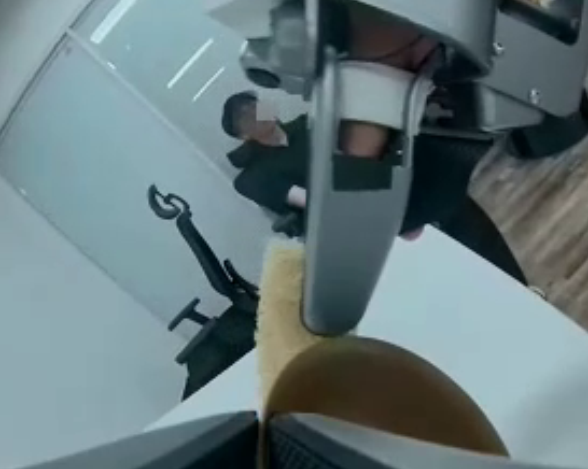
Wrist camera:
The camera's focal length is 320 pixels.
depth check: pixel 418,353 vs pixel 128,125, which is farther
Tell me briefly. Pixel 128,125 is farther.
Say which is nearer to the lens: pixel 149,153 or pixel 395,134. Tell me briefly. Pixel 395,134 sits closer.
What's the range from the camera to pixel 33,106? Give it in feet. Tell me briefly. The camera is 5.2 ft from pixel 33,106.
